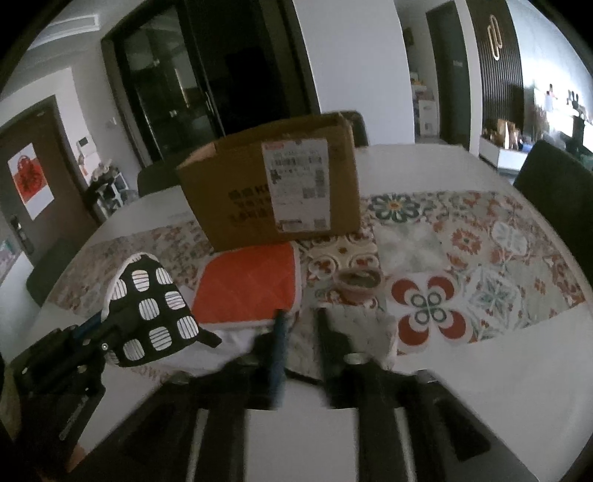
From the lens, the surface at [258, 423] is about one hundred sixty-two millimetres away.
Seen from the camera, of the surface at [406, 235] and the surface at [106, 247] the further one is the surface at [106, 247].
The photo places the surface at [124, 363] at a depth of one hundred nineteen millimetres.
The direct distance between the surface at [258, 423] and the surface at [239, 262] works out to two hundred sixteen millimetres.
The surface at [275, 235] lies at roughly three hundred twenty-eight millimetres from the camera.
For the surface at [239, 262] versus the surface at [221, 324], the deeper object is the surface at [239, 262].
